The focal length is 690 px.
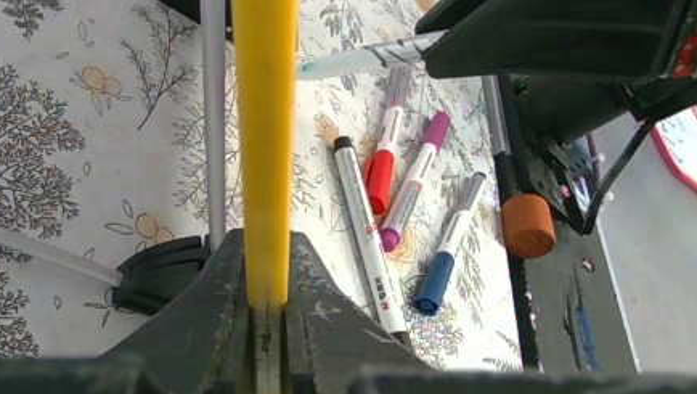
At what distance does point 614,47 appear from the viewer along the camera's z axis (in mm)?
247

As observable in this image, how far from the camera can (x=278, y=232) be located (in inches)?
3.47

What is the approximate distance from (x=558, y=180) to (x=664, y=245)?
0.743 ft

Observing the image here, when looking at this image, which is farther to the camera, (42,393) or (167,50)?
(167,50)

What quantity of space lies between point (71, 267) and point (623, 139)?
68.2 cm

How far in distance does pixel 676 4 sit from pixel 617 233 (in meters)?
0.41

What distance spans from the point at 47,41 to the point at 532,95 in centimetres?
41.0

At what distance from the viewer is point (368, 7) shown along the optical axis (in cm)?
46.3

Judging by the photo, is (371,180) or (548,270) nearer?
(371,180)

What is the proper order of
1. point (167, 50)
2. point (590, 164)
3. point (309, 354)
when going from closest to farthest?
point (309, 354), point (167, 50), point (590, 164)

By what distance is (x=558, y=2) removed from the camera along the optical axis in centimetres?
23.5

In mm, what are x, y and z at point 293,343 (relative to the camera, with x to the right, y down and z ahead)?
(-7, 18, 87)

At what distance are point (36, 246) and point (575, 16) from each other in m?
0.19

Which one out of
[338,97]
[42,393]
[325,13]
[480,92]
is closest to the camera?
[42,393]

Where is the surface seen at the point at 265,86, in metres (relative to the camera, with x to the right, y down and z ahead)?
(-0.008, -0.011, 0.067)

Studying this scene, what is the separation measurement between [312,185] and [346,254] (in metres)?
0.04

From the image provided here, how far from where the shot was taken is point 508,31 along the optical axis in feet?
0.80

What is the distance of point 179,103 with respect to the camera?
0.912 ft

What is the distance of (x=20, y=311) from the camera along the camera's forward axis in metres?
0.19

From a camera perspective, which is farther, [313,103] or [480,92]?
[480,92]

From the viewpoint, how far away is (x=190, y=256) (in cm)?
22.4

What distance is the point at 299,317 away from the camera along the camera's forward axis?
0.10 meters

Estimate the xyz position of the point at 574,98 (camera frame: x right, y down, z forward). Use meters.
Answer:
(0.170, -0.075, 0.542)
